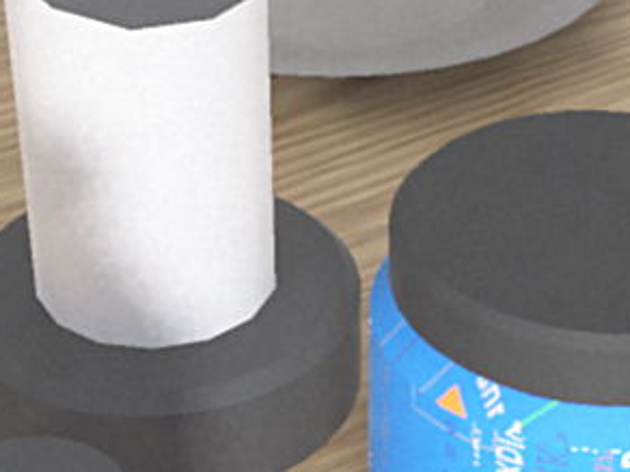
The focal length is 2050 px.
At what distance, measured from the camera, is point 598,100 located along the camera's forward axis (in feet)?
2.182

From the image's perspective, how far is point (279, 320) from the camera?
506 mm

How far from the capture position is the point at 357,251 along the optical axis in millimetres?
594

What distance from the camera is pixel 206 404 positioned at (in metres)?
0.484

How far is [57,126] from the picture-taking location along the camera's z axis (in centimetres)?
47.1

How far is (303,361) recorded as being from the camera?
0.496 meters

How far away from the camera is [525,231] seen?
35.6 centimetres

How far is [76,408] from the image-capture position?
484 millimetres
